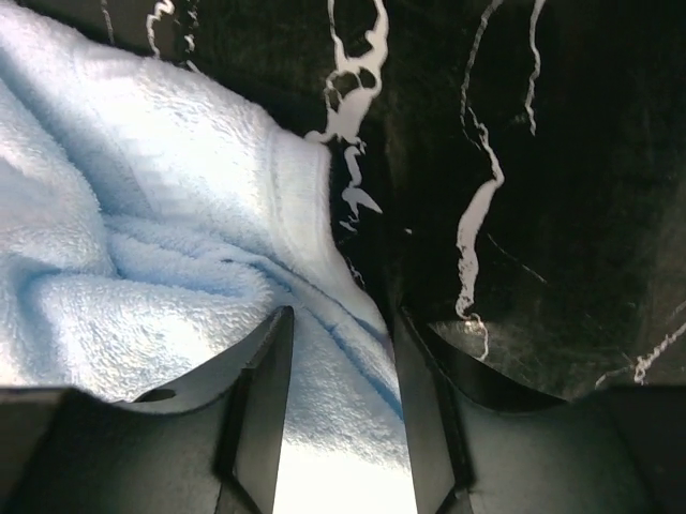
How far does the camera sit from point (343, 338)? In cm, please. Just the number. 15.1
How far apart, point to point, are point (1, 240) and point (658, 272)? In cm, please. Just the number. 19.8
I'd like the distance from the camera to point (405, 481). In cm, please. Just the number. 14.6
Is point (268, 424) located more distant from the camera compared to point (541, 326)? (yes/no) no
